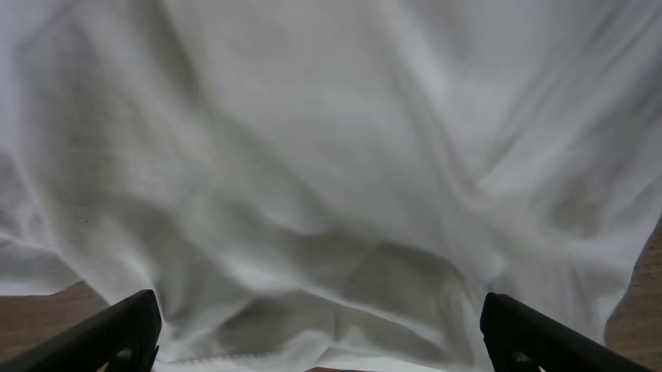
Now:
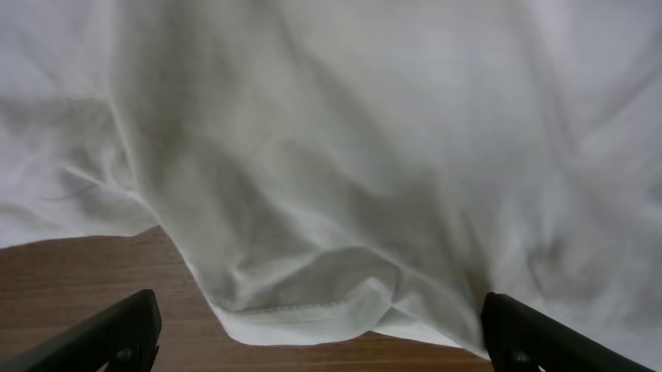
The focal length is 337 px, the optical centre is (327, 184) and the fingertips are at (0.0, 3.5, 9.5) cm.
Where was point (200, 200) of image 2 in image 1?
[127, 254]
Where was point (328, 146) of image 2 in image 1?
[252, 194]
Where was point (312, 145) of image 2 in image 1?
[237, 193]
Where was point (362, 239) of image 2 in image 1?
[297, 280]
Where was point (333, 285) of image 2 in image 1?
[268, 333]
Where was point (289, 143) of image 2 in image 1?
[215, 195]
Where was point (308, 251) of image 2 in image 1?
[243, 297]
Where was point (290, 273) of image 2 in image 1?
[224, 320]
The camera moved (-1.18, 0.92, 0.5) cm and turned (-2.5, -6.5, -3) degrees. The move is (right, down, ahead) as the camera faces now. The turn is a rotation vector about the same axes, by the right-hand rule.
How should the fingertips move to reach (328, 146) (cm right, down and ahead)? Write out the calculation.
In image 1: (252, 194)
Lens distortion: small
Without the rotation = (252, 194) rotated by (2.5, 6.5, 3) degrees = (291, 176)
Shift in x = 291 − 328 = -37 px
Pixels from centre = 291 − 327 = -36 px
Depth = (focal length × move right − pixels from centre × move ahead) / shift = (337 × (-1.18) − (-36) × 0.5) / (-37) = (-397.66 − (-18)) / (-37) = -379.66 / (-37) = 10.3 cm
Right of the camera = (x − centre x) × depth / focal length = (328 − 327) × 10.3 / 337 = 0.0 cm
Down from the camera = (y − centre y) × depth / focal length = (146 − 184) × 10.3 / 337 = -1.2 cm
Offset = (right, down, depth) − fingertips = (0.0, -1.2, 10.3) − (0.0, 3.5, 9.5) = (0.0, -4.7, 0.8) cm
Between the fingers? no
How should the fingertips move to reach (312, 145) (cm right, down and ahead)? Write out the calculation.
In image 1: (237, 193)
Lens distortion: small
Without the rotation = (237, 193) rotated by (2.5, 6.5, 3) degrees = (277, 175)
Shift in x = 277 − 312 = -35 px
Pixels from centre = 277 − 327 = -50 px
Depth = (focal length × move right − pixels from centre × move ahead) / shift = (337 × (-1.18) − (-50) × 0.5) / (-35) = (-397.66 − (-25)) / (-35) = -372.66 / (-35) = 10.6 cm
Right of the camera = (x − centre x) × depth / focal length = (312 − 327) × 10.6 / 337 = -0.5 cm
Down from the camera = (y − centre y) × depth / focal length = (145 − 184) × 10.6 / 337 = -1.2 cm
Offset = (right, down, depth) − fingertips = (-0.5, -1.2, 10.6) − (0.0, 3.5, 9.5) = (-0.5, -4.7, 1.1) cm
Between the fingers? no
